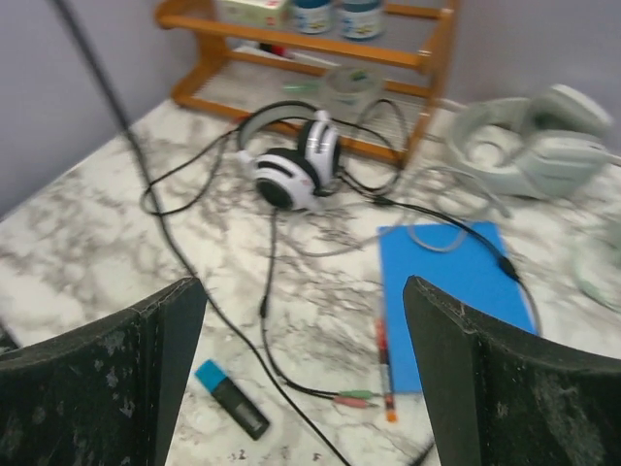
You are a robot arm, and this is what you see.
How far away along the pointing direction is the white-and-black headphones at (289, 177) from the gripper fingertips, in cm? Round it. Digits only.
31
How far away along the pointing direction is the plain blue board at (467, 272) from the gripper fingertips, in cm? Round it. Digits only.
19
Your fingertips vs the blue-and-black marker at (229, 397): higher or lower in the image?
higher
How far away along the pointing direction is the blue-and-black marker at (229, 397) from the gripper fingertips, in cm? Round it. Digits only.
5
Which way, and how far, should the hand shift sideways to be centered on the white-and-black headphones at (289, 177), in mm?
left by 24
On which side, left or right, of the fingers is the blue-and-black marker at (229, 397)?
left
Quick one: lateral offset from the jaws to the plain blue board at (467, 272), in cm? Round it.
right by 20
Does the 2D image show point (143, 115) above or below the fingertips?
above
